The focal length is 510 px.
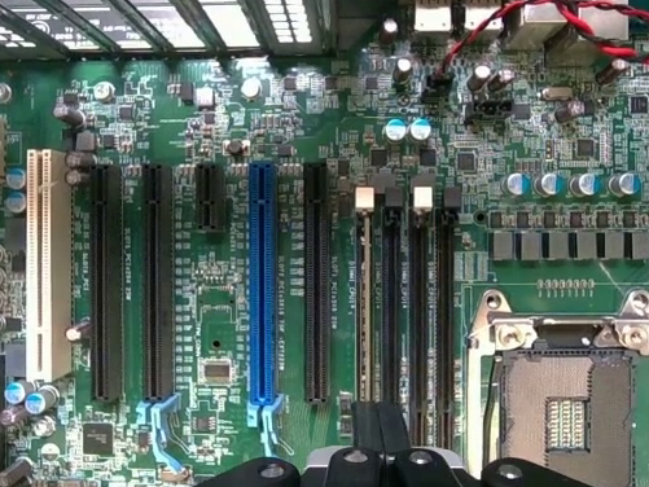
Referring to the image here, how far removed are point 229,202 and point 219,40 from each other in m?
0.06

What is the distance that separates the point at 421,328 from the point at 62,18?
16.5 centimetres

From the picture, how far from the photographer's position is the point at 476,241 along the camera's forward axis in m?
0.20

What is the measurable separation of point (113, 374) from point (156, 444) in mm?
32

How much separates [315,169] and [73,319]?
11.2cm

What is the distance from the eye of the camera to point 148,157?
20.2 centimetres

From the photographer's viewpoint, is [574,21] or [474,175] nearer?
[574,21]

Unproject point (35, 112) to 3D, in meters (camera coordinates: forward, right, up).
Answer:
(0.202, -0.115, 0.052)

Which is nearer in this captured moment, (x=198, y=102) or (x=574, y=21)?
(x=574, y=21)

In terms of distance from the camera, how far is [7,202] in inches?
7.75

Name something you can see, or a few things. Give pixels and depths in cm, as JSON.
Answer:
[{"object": "ram", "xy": [365, 299], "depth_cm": 19.3}, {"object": "open CPU socket", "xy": [565, 396], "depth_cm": 19.4}]

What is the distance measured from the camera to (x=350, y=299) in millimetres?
198

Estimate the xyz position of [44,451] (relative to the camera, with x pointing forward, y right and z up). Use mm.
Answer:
(205, -111, -82)

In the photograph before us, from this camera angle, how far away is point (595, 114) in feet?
0.63

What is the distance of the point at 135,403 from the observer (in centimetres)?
20.4

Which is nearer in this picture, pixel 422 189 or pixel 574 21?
pixel 574 21

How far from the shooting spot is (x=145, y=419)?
0.19m

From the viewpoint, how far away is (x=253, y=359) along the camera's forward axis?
0.19 m
